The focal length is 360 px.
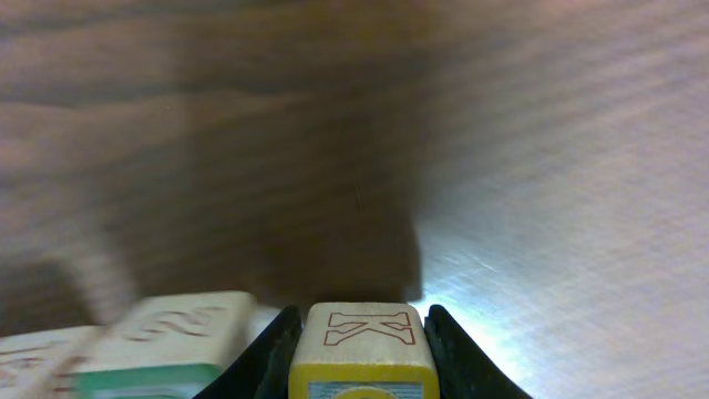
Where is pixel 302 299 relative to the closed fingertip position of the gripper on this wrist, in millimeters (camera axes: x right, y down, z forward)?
(-15, -5, 8)

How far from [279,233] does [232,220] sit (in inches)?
0.51

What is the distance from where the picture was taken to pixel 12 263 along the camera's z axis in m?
0.095

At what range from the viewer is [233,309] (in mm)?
94

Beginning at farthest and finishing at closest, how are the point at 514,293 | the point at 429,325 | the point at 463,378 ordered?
1. the point at 514,293
2. the point at 429,325
3. the point at 463,378

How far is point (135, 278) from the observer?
98 millimetres

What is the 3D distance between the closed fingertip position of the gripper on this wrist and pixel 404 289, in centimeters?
1.9

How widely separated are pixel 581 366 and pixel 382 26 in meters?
0.119

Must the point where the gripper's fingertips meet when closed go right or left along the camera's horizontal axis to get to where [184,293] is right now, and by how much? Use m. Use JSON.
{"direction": "left", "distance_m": 0.047}

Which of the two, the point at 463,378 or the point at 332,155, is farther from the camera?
the point at 332,155

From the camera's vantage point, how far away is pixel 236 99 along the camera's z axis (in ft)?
0.290

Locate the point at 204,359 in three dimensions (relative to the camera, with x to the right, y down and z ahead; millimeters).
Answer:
(-32, 33, 74)

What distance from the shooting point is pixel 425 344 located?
8.0 cm

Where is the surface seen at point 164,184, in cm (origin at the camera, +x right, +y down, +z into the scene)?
(-5.0, -0.4, 9.3)

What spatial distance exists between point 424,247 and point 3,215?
111 millimetres

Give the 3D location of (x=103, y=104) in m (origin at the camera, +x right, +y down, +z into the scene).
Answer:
(-0.062, -0.023, 0.087)

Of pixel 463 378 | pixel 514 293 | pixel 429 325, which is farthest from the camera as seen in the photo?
pixel 514 293

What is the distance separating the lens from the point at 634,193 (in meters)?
0.101

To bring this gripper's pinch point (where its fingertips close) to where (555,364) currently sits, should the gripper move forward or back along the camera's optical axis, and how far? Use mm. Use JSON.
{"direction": "forward", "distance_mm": 18}

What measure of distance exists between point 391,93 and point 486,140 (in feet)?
0.092

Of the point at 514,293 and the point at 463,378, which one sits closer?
the point at 463,378

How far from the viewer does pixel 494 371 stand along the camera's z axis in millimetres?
62

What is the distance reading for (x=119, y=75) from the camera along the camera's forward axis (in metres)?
0.086

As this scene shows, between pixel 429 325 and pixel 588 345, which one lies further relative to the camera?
pixel 588 345

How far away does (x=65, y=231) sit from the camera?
9.4cm

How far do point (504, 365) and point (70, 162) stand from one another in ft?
0.445

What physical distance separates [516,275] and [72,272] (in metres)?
0.124
